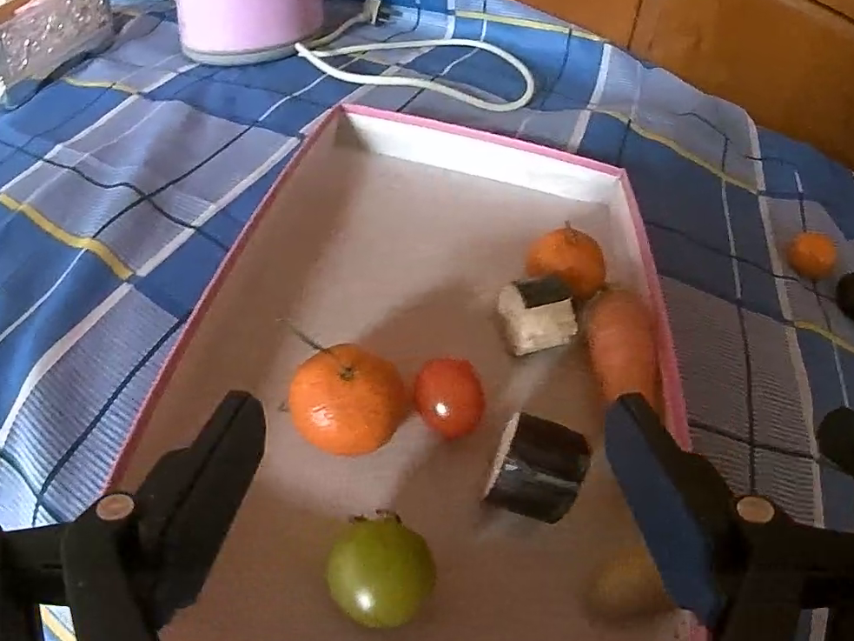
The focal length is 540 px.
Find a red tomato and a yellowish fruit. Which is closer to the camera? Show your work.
Red tomato: at (448, 397), depth: about 18.1 cm
Yellowish fruit: at (625, 584), depth: about 13.6 cm
Compare the depths: 13.6 < 18.1
Answer: yellowish fruit
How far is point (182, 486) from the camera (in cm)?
7.4
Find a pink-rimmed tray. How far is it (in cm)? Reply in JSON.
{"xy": [438, 203], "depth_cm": 30.2}
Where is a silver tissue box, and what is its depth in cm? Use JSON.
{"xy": [25, 33], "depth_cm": 34.9}
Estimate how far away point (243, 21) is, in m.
0.411
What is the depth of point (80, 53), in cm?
43.1
